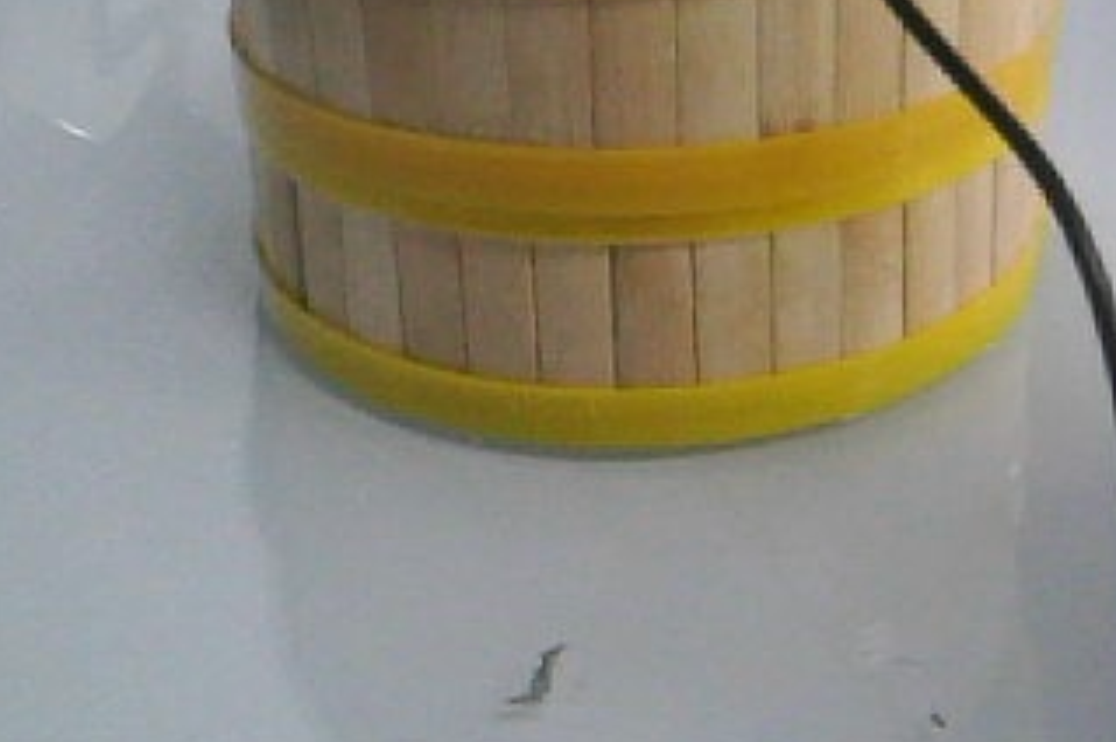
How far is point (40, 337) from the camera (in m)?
0.46
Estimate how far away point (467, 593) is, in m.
0.36
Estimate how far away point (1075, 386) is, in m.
0.43
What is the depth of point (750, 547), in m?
0.38
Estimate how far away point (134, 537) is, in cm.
37.9
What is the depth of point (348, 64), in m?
0.38
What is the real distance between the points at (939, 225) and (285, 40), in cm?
15.9
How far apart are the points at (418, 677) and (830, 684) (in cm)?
8.1
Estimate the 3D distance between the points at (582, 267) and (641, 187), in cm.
2.6
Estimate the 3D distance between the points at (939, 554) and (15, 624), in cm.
19.2
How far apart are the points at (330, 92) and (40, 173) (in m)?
0.21
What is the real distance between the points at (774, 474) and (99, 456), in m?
0.16
